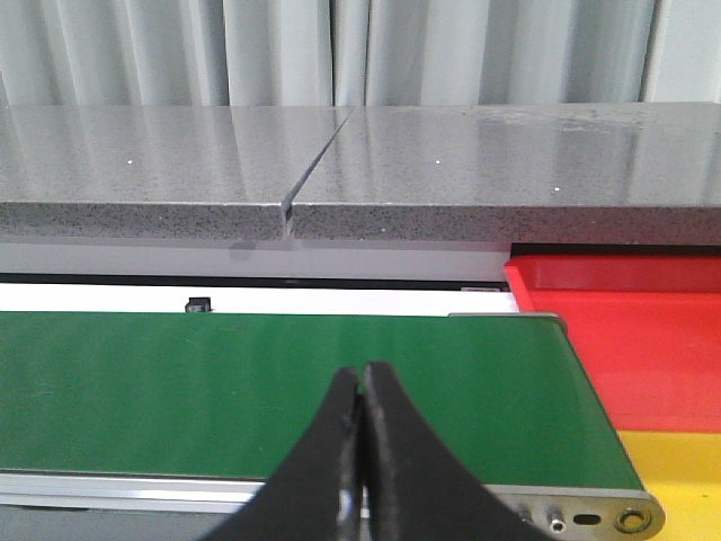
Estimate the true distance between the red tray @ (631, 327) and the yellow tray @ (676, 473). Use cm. Approximately 18.5 cm.
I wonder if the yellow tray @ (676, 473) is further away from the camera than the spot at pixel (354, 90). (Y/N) N
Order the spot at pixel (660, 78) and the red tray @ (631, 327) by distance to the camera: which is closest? The red tray @ (631, 327), it seems.
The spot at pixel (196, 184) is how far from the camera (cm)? The camera is 60.7 cm from the spot at pixel (196, 184).
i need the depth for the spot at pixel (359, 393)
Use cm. 9.8 cm.
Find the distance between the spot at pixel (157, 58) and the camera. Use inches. 46.0 in or so.
